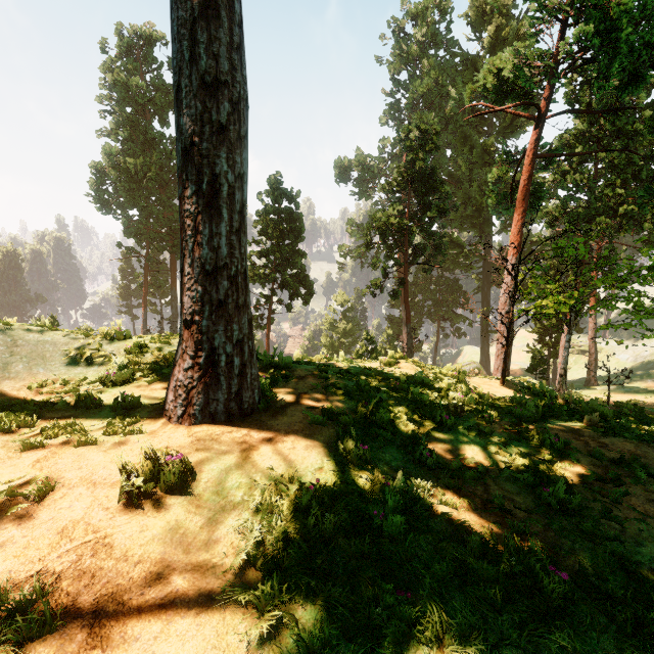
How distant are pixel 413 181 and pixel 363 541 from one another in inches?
1283

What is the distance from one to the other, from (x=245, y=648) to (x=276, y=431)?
267 centimetres

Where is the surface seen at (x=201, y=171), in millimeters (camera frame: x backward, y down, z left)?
(-4598, -2191, 1760)

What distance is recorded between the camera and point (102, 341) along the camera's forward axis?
25.3ft

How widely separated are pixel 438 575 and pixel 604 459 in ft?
14.5

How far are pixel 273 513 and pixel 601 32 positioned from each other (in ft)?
88.2

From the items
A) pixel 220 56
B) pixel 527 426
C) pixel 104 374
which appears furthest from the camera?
pixel 527 426

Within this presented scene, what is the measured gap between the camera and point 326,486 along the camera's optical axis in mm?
3920

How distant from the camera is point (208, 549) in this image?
3.05 metres

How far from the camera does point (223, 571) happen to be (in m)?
2.84

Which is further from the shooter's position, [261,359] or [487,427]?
[261,359]

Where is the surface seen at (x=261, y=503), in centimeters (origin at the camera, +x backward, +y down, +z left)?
(-362, 195, 73)

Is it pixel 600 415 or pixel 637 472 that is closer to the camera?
pixel 637 472

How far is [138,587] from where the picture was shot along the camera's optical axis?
2.67 m

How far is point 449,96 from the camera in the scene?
148ft

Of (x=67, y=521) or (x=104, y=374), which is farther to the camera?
(x=104, y=374)

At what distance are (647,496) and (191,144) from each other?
7.93 metres

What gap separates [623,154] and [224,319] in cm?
3619

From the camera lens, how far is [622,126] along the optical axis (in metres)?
26.9

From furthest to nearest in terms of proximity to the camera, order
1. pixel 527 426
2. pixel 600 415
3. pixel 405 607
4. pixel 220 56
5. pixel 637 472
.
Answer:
pixel 600 415 > pixel 527 426 > pixel 637 472 > pixel 220 56 > pixel 405 607

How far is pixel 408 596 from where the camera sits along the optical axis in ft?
8.96

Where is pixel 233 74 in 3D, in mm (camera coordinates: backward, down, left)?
(-4590, -3550, 1312)

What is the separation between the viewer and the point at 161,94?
40.3 m
